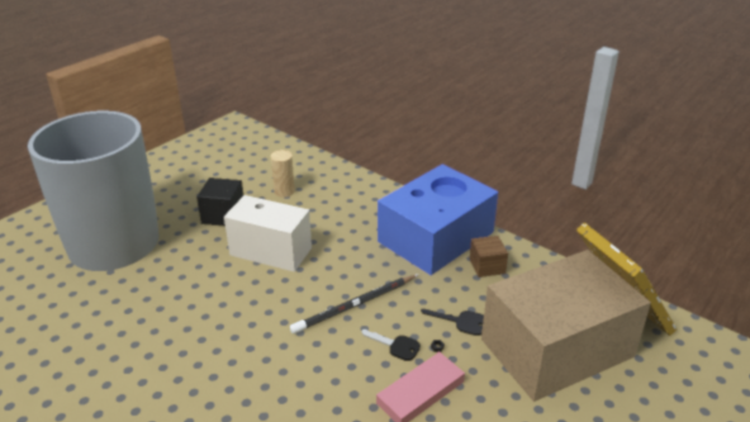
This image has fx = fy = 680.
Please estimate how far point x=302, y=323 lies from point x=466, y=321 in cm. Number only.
13.9
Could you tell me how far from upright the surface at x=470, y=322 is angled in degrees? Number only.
90
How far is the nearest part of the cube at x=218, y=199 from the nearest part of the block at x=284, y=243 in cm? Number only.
1.8
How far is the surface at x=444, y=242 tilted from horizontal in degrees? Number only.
90
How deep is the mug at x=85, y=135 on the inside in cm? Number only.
11.3
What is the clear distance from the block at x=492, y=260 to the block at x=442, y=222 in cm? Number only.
1.0
